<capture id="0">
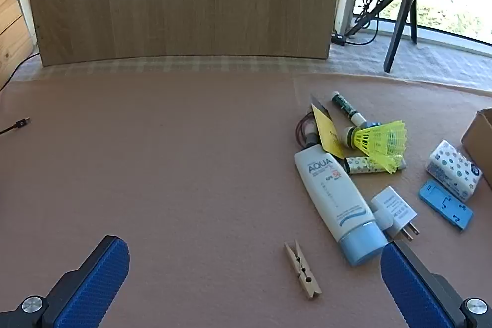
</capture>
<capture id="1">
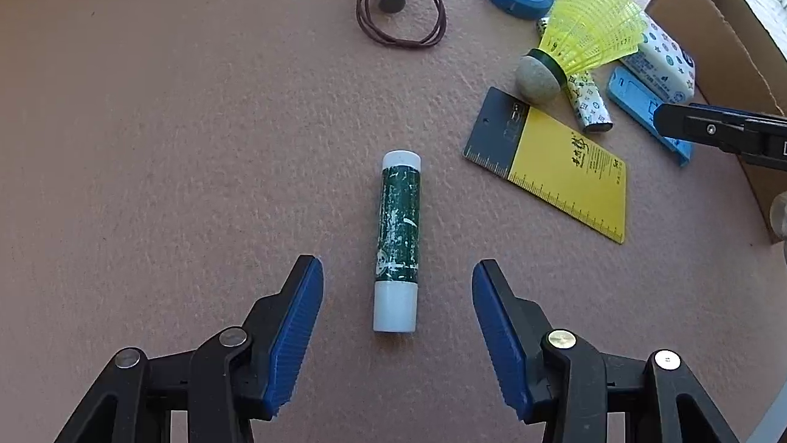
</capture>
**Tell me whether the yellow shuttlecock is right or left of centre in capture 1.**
Right

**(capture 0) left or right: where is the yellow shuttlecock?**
Right

